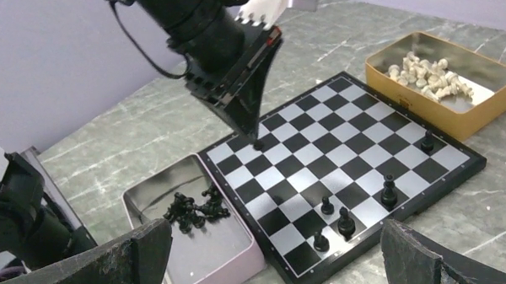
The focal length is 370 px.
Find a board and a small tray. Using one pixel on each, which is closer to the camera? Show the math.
Board: at (341, 136), depth: about 51.2 cm
Small tray: at (460, 115), depth: about 45.0 cm
Compare the depths: 45.0 < 51.2
Closer: small tray
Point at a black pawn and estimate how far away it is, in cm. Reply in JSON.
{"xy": [328, 208], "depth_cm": 43.2}
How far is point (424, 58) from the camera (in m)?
0.603
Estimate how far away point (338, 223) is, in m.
0.415
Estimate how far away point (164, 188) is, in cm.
51.5
